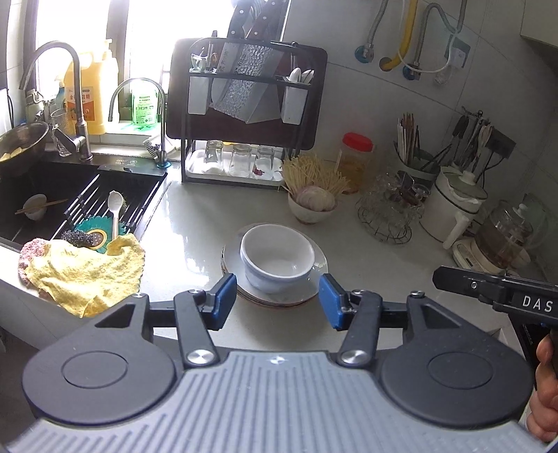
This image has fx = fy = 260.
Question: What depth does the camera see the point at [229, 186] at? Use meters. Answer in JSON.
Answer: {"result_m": 0.688}

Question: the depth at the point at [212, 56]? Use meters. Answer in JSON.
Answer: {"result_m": 0.475}

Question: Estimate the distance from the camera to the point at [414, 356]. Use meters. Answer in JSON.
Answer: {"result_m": 0.054}

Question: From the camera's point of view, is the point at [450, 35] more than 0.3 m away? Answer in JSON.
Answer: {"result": true}

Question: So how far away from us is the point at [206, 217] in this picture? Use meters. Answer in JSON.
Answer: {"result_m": 0.578}

